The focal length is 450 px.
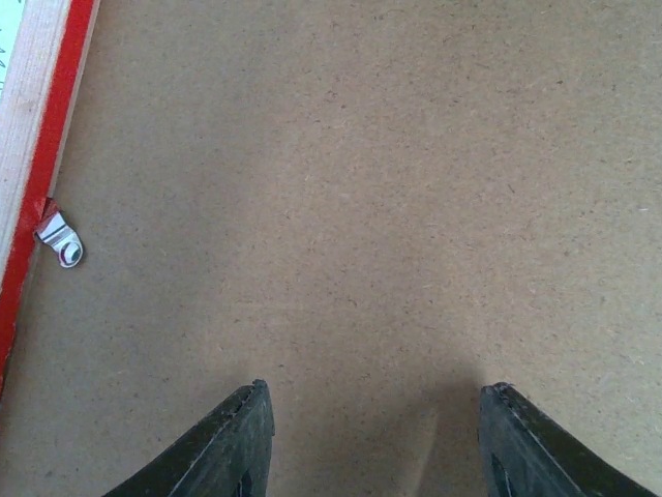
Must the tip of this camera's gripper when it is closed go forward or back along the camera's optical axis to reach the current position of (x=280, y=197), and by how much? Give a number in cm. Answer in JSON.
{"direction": "forward", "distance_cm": 2.3}

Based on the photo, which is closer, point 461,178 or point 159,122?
point 461,178

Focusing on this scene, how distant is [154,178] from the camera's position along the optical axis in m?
0.128

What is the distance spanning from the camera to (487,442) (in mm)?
86

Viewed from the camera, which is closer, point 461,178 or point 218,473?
point 218,473

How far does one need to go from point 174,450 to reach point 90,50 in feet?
0.404

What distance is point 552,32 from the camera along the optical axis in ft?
0.356

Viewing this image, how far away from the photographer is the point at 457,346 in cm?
10.2

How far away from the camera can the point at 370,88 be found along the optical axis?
11.8cm

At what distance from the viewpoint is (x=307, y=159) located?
11.8 centimetres

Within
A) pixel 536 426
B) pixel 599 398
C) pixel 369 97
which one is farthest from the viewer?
pixel 369 97

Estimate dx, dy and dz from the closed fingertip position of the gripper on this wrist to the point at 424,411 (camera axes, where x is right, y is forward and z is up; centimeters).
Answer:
(1.3, 0.7, -0.3)

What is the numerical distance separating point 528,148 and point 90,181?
11.8cm

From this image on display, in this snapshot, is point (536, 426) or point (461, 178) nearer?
point (536, 426)

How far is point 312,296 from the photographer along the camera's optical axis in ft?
0.366

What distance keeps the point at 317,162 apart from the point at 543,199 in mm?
57

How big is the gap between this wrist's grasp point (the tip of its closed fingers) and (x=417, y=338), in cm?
2.0

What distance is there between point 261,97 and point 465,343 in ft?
0.276

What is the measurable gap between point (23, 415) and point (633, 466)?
152mm

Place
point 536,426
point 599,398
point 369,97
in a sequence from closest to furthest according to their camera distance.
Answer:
point 536,426
point 599,398
point 369,97

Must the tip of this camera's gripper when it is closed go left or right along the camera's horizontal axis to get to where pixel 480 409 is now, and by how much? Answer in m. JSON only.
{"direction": "right", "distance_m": 0.022}

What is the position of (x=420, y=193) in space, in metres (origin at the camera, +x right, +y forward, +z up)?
(0.022, 0.110, 0.014)

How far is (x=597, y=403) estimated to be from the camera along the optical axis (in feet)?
0.313

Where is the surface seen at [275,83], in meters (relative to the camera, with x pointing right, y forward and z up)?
(-0.015, 0.124, 0.045)

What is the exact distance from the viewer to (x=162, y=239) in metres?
0.125

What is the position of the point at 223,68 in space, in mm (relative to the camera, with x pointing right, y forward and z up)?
(-30, 129, 51)
